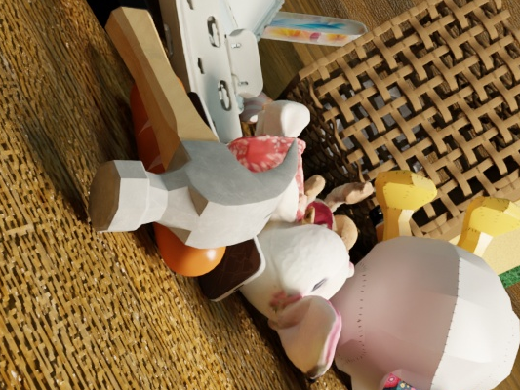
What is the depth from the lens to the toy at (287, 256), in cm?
61.4
